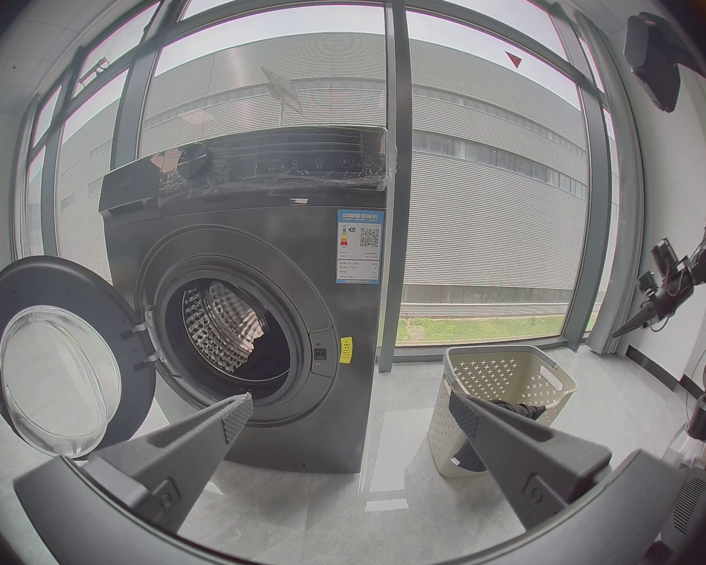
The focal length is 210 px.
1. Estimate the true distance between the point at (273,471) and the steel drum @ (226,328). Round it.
Approximately 48 cm.
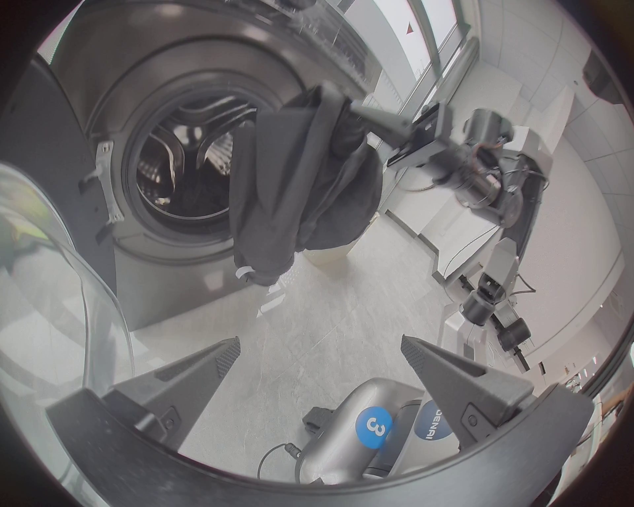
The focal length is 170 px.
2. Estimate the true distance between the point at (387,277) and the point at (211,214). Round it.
Approximately 117 cm.
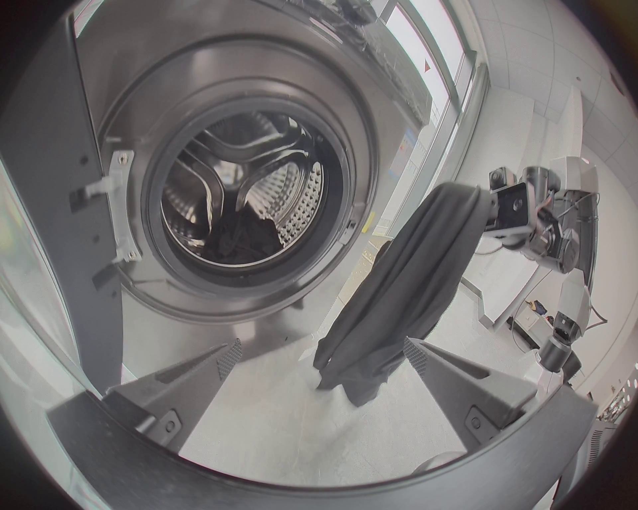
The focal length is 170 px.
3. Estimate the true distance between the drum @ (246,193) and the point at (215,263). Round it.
Approximately 25 cm.
